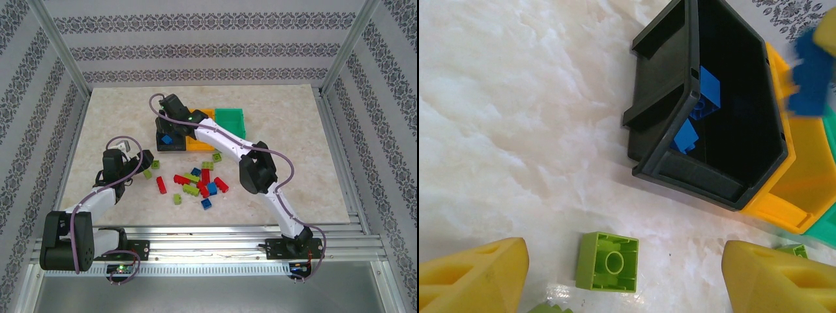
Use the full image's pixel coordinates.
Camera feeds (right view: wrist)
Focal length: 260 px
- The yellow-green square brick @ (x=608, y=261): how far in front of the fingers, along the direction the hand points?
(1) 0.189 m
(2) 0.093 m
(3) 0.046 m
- 3
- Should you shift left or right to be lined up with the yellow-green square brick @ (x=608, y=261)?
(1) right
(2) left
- 2
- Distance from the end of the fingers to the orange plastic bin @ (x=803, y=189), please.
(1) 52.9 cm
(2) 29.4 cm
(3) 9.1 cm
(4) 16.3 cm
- 2
